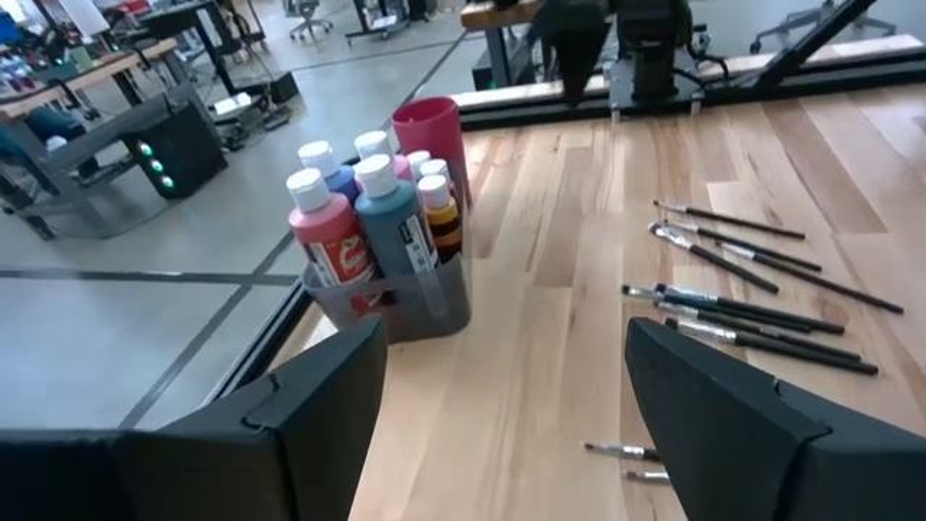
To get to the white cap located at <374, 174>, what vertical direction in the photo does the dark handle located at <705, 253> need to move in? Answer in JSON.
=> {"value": "up"}
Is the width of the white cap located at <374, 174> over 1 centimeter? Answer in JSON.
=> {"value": true}
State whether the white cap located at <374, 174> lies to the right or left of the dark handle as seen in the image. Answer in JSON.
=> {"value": "left"}
